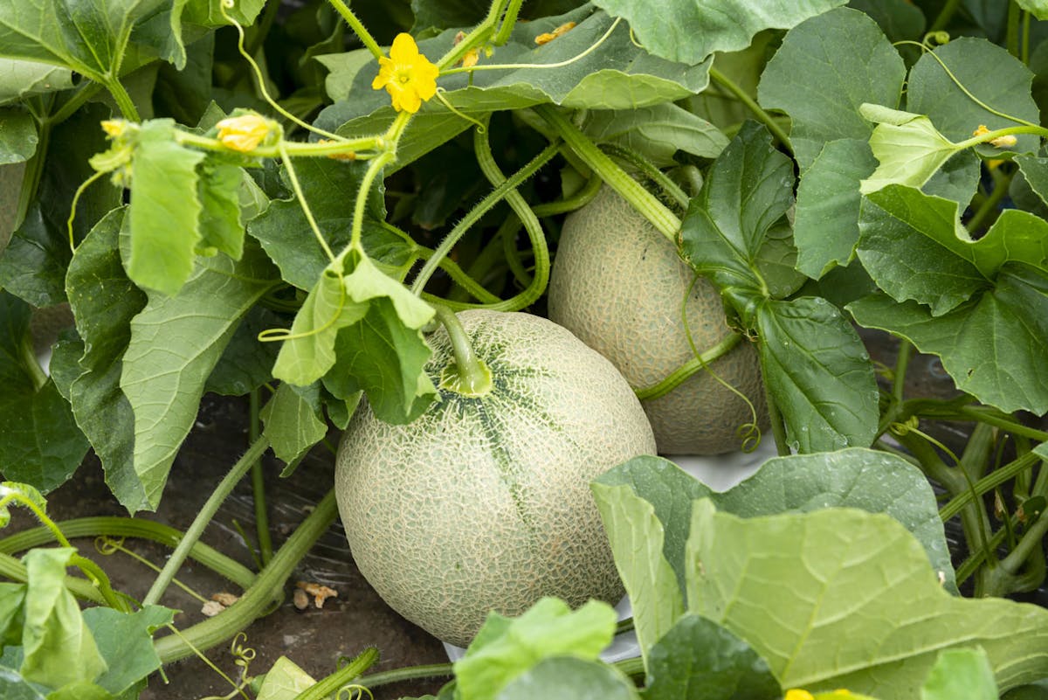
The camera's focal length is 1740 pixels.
Give an estimate of the overall length of the large green leaf @ (515, 80). Around 17.6 centimetres
How wide is the unripe melon @ (492, 480) from the gripper's point of view? Around 14.0 centimetres
What's the range from the camera to the unripe melon @ (492, 480)? Around 74.0 centimetres
Please compute the straight-line distance between the unripe melon @ (492, 480) and the large green leaf @ (515, 80). Around 17.3 centimetres
